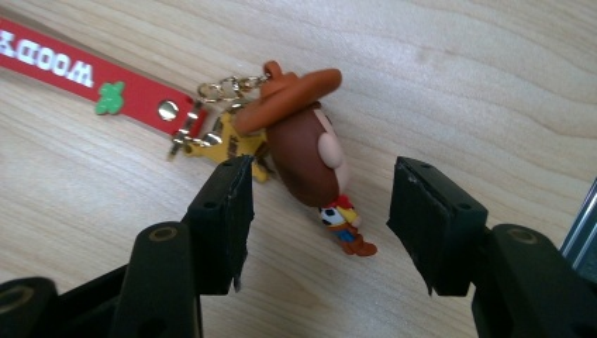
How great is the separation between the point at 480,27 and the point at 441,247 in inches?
3.88

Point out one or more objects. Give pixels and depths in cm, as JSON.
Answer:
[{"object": "gold clasp", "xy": [217, 89], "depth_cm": 12.1}]

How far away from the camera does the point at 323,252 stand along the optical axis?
127 millimetres

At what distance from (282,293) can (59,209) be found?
0.097 meters

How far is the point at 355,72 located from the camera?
122 mm

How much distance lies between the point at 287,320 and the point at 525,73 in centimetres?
14.2

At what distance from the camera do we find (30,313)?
0.157 ft

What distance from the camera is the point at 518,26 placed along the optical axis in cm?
12.2

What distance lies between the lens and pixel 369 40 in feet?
0.398

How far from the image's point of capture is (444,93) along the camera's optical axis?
4.87 inches

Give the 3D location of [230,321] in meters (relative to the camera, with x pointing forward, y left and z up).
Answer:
(0.128, 0.029, -0.064)

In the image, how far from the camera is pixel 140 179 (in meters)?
0.123

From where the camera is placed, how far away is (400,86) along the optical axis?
123 mm

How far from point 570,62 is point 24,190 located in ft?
0.745

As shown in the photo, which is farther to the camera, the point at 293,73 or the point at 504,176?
the point at 504,176

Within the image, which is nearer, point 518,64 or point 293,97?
point 293,97

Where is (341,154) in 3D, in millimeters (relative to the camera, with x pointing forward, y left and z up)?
(95, -13, 5)
